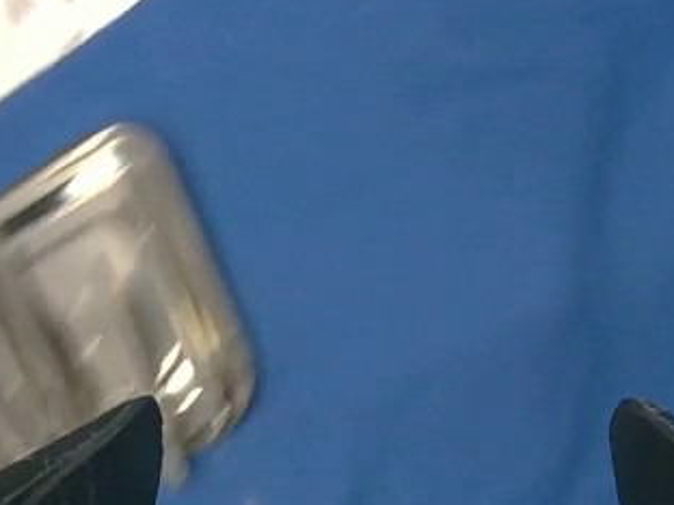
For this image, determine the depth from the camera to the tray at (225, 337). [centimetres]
41
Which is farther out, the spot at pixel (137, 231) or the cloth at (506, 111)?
spot at pixel (137, 231)
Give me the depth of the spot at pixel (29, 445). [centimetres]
46
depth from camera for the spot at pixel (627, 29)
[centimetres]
33
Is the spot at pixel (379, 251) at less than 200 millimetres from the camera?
no
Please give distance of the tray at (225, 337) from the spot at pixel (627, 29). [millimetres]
225
